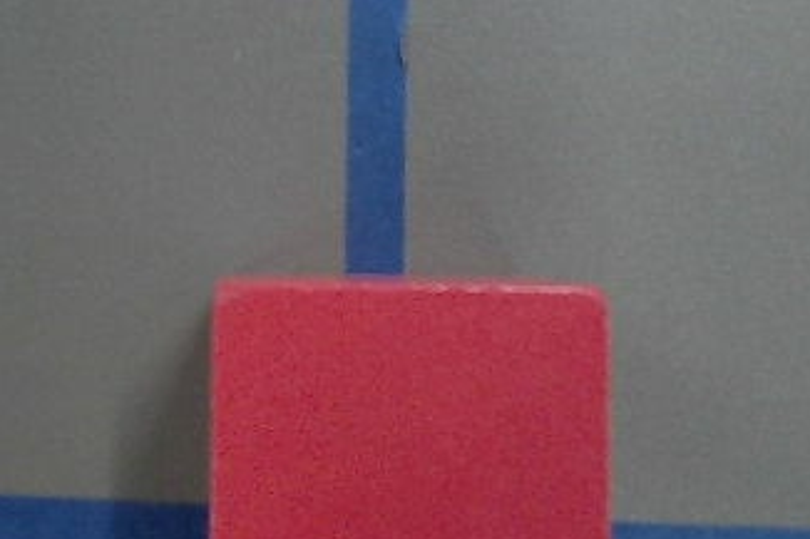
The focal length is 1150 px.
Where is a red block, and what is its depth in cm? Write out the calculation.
Position in the image: (413, 425)
Endpoints: (212, 476), (607, 476)
Apparent size = 607 − 212 = 395 px
Physical size ≈ 5.1 cm
Depth = focal length × physical size / apparent size = 1150 × 5.1 / 395 = 14.8 cm
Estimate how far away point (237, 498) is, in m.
0.147
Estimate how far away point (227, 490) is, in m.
0.147
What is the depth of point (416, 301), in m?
0.147
